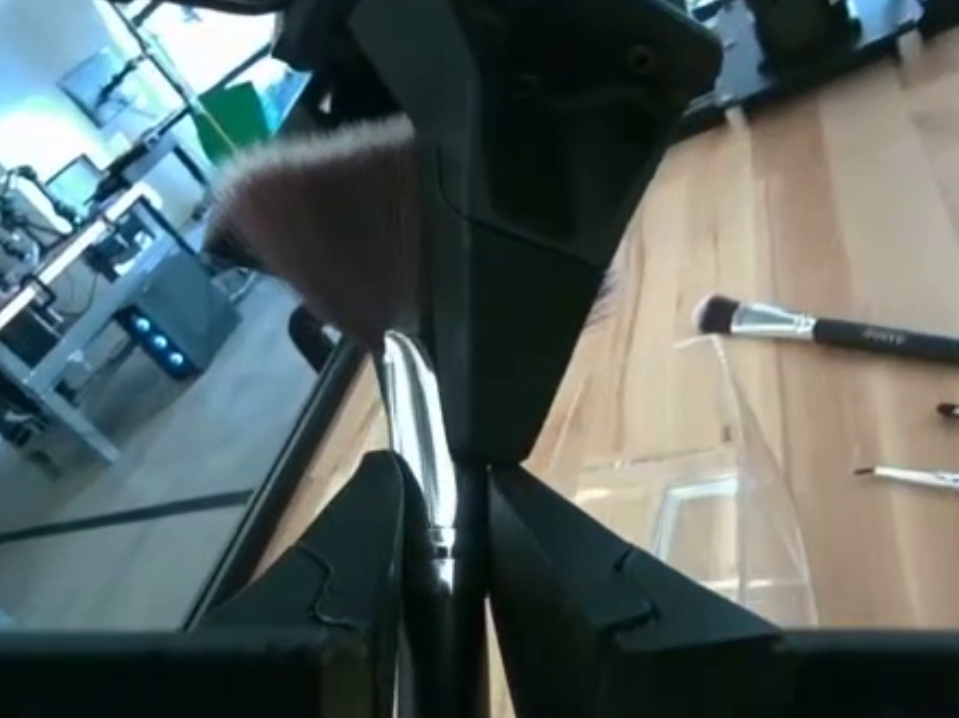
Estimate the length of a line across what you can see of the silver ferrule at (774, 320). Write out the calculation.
Physical size ≈ 4.1 cm
Opposite edges: (734, 318), (814, 323)
Size in pixels = √((814 - 734)² + (323 - 318)²) = 80 px
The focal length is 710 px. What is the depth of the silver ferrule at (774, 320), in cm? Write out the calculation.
Distance from the camera = focal length × physical size / size in pixels = 710 × 4.1 / 80 = 36.4 cm
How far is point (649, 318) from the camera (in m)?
0.422
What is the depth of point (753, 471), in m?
0.304
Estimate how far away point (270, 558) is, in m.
0.473
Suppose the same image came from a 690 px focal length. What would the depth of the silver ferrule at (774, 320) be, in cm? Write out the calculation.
Distance from the camera = focal length × physical size / size in pixels = 690 × 4.1 / 80 = 35.4 cm
